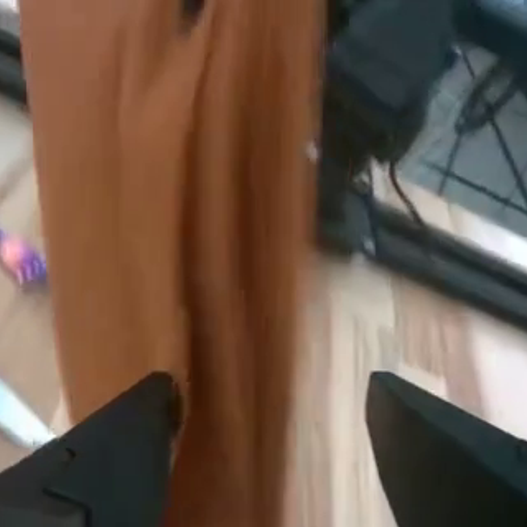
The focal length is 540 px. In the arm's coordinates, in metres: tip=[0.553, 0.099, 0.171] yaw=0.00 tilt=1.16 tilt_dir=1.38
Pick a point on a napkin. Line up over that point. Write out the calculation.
Napkin: at (185, 247)
Going straight down, the gripper lands at: (251, 412)
Gap right in the picture ≈ -0.023 m
Gap up in the picture ≈ 0.022 m
Picture right, in the arm's axes = (cos(yaw), sin(yaw)) = (cos(0.00), sin(0.00)) = (1.000, 0.000)
Picture up, in the arm's axes = (-sin(yaw), cos(yaw)) = (0.000, 1.000)
Move = gap right × picture right + gap up × picture up = -0.023 × (1.000, 0.000) + 0.022 × (0.000, 1.000) = (-0.023, 0.022) m
Goal = tip + move = (0.553, 0.099) + (-0.023, 0.022) = (0.530, 0.121) m
Distance to move = √((-0.023)² + 0.022²) = 0.032 m
Lined up already (within 0.02 m)? 0.032 ≥ 0.02, so no
